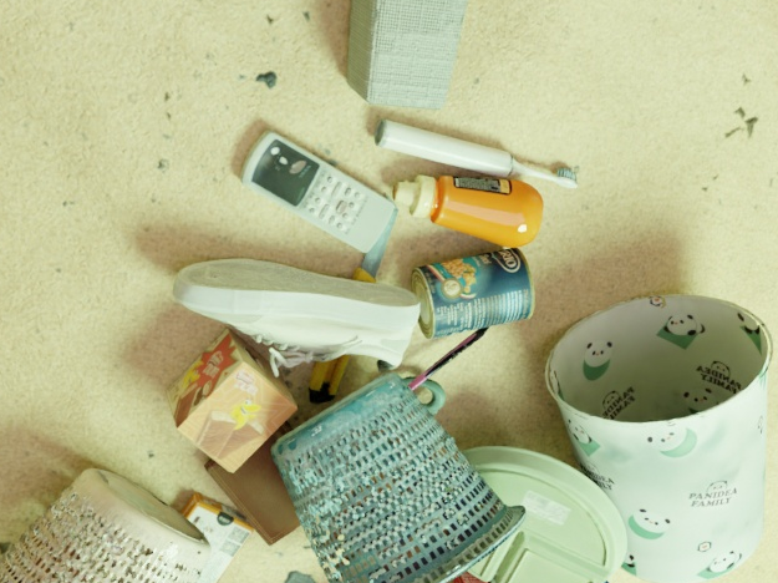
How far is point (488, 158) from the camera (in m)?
1.117
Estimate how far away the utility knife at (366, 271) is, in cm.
116.6
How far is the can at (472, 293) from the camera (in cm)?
116.5
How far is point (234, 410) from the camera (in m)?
1.091
